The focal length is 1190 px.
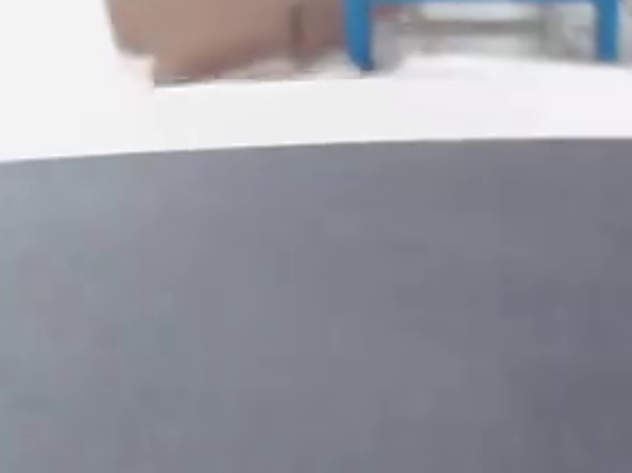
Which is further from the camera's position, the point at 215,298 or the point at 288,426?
the point at 215,298

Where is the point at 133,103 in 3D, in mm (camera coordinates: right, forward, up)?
(-165, 1059, 122)

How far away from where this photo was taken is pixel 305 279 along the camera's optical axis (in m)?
0.750

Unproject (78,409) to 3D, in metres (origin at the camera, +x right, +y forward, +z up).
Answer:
(-0.133, 0.643, -0.095)

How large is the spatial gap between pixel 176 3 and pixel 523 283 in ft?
8.073

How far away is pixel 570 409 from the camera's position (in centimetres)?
60.9

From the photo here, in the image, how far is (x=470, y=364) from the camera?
655mm

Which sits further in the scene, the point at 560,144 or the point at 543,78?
the point at 543,78

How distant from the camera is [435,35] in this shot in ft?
11.027

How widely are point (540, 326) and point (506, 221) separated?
13.1cm

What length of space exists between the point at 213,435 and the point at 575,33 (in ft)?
9.614

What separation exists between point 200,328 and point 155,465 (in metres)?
0.130

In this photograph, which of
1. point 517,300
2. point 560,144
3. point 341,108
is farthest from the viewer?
point 341,108

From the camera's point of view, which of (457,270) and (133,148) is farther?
(133,148)

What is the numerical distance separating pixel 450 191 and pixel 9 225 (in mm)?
324

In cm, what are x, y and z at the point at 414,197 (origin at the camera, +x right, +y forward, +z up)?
(6.9, 83.7, 2.8)

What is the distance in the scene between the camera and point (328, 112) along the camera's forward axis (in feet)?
3.283

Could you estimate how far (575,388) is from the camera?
24.68 inches

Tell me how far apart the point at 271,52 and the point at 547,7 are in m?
0.902

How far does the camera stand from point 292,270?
29.97 inches

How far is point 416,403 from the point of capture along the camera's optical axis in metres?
0.626

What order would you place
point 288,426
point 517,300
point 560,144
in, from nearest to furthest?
1. point 288,426
2. point 517,300
3. point 560,144

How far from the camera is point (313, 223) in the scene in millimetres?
817
